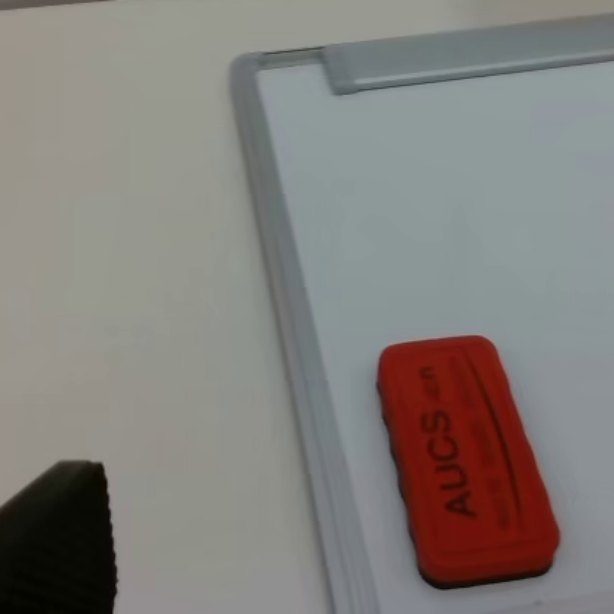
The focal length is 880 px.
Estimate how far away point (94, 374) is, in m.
0.433
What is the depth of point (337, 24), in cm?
62.2
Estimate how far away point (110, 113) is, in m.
0.559
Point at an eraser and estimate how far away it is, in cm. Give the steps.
Location: (467, 461)
Edge pixels: (438, 338), (496, 582)
Size in the image = sqrt((496 - 438)^2 + (582 - 338)^2) = 251 px
Real size: about 11.1 cm
Depth = focal length * real size / size in the image = 880 * 11.1 / 251 = 38.9 cm
